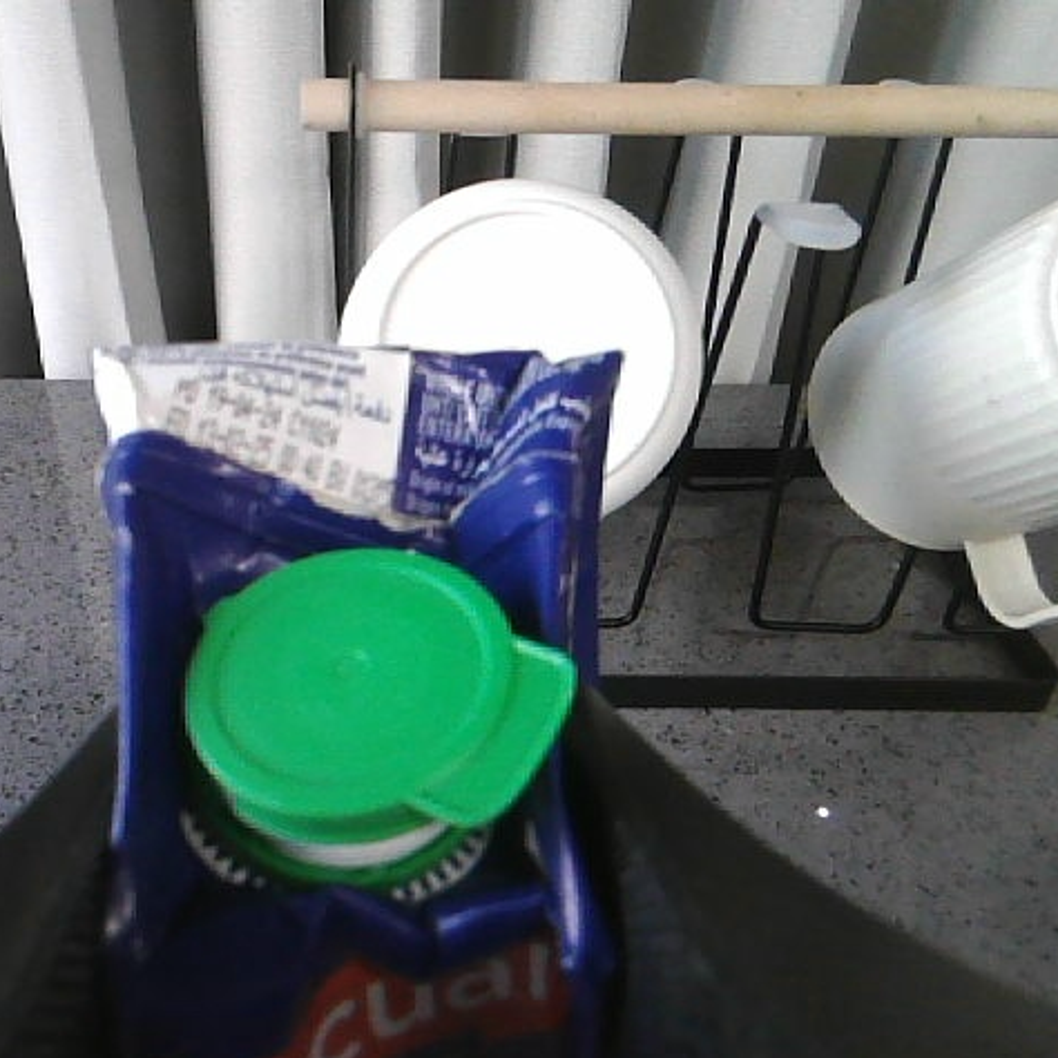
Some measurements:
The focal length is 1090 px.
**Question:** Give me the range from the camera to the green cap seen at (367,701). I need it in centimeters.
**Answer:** approx. 8.9 cm

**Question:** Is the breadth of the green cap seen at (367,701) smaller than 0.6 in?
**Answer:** no

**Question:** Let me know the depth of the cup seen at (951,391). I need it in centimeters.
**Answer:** approx. 27.7 cm

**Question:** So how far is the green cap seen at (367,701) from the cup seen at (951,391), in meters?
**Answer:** approx. 0.240 m

